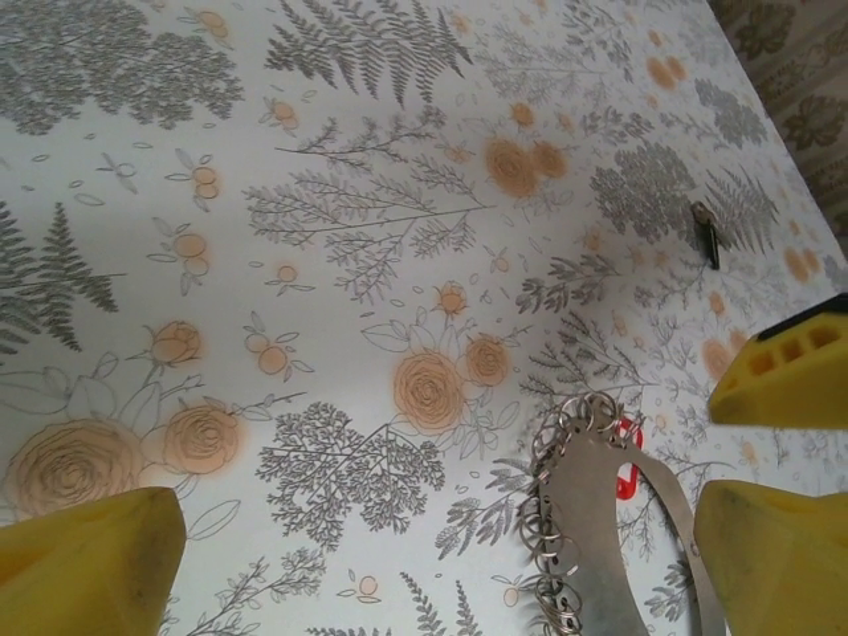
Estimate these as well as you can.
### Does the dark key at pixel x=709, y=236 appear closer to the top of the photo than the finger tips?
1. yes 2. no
1.

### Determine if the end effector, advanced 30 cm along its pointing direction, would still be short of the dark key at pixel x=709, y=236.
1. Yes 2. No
1.

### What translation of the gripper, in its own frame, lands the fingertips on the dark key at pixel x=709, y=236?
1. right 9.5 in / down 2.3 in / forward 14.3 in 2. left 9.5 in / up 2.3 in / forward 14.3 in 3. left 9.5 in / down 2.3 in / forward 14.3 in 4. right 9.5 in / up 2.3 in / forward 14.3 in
1.

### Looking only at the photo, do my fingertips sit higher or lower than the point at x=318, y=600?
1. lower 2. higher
2.

